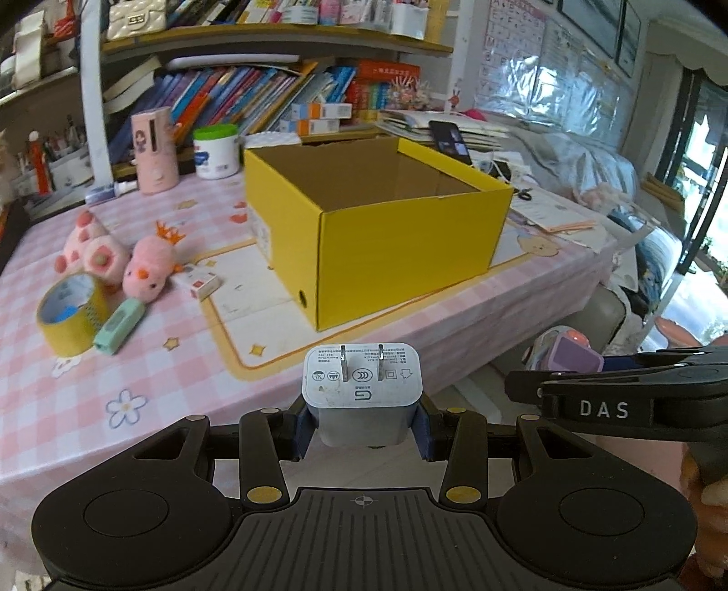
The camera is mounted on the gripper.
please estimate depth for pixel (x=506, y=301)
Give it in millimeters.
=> 416 mm
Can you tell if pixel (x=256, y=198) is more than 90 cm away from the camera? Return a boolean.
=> false
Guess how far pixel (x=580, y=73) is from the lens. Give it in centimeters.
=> 150.1 cm
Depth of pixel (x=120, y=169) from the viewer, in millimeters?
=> 541 mm
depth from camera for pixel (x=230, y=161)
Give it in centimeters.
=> 58.8 cm
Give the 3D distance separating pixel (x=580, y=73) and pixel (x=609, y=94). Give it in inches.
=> 26.3 in
